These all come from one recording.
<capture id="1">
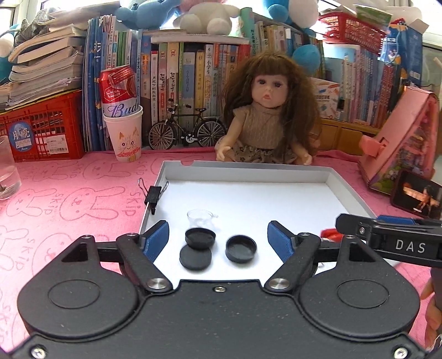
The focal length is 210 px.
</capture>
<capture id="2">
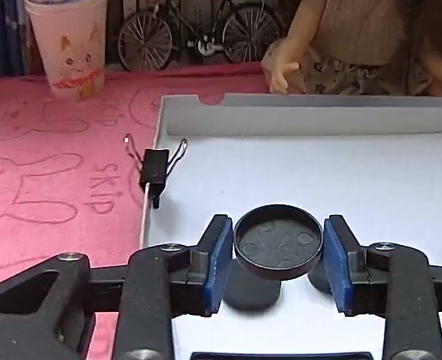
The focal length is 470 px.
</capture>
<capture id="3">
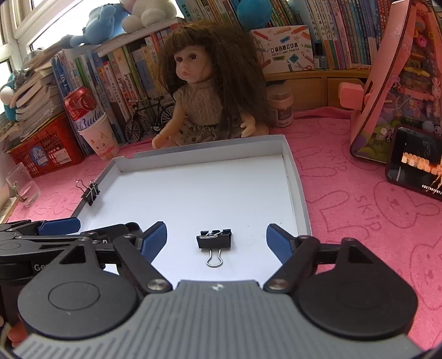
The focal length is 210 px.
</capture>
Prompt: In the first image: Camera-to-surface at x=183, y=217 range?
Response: 256 millimetres

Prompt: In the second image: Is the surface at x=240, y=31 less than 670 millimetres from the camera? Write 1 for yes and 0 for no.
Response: 1

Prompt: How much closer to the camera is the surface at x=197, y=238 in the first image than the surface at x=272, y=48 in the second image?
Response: 216 millimetres

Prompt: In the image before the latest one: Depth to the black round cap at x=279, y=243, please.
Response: 164 millimetres

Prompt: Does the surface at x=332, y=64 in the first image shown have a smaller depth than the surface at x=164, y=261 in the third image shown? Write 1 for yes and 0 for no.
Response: 0

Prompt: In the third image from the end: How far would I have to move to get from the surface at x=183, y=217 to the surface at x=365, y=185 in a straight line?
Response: 384 millimetres

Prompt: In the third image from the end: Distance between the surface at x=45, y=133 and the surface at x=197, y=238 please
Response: 421 millimetres

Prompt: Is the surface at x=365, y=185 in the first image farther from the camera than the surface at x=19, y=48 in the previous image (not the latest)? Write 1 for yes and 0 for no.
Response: 0

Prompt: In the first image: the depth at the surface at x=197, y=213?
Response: 264 millimetres

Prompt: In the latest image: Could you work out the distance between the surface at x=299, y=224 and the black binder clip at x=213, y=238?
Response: 86 millimetres

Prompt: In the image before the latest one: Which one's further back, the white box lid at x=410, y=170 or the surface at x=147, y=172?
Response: The white box lid at x=410, y=170

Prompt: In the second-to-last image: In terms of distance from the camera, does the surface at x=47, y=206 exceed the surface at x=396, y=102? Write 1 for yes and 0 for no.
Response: 0

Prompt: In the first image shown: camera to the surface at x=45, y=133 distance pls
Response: 334 millimetres

